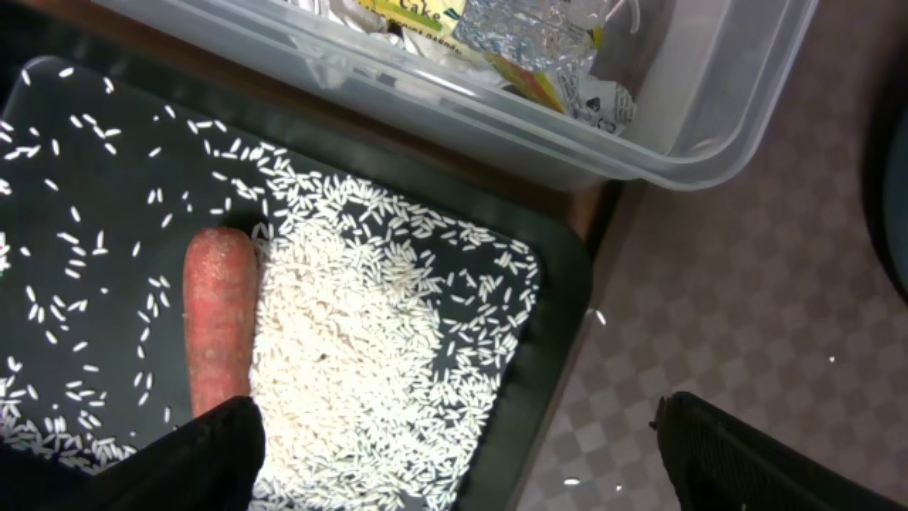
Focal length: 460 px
### Which is the shorter reach from the fingertips, the carrot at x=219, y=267 or the black tray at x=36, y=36?
carrot

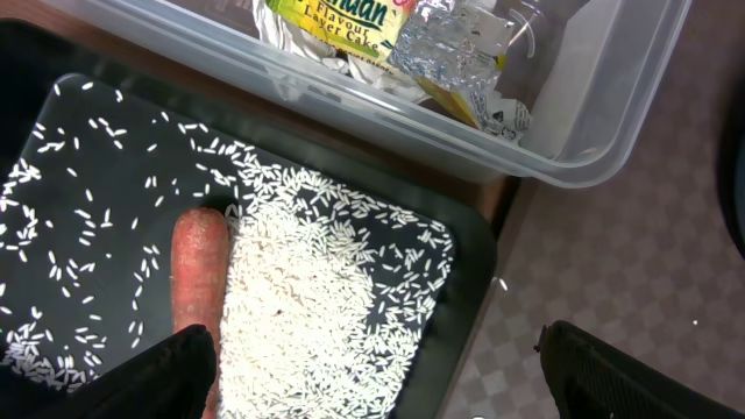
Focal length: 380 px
### Which is the shorter reach from the fingertips, the carrot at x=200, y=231 or the black tray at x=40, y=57?
carrot

